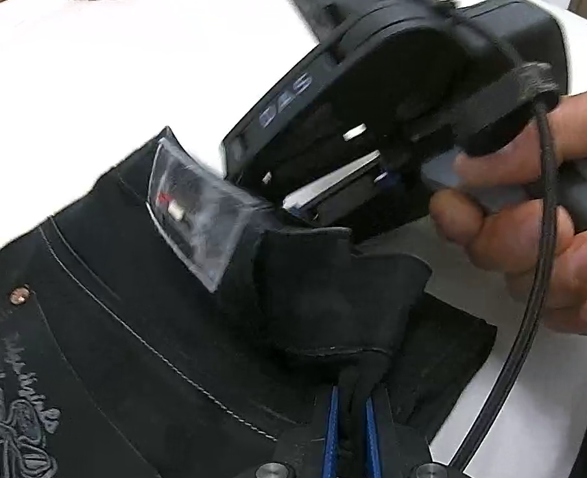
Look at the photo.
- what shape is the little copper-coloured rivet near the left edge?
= round
- Estimate, in the real 3D scene, the distance from the surface at x=107, y=2 to the spot at x=71, y=89. (in mm)
= 706
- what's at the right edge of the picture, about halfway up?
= a person's hand
- If I'm looking through this camera, how far away is the surface at x=107, y=2, in mm?
= 929
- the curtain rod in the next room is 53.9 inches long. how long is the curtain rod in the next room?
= 53.9 inches
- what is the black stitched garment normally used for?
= wearing as clothing
- How far from the surface at x=515, y=324 is the surface at x=352, y=102, in mm?
= 148
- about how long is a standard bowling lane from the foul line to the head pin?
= it's about 60 feet, or roughly 18 meters.
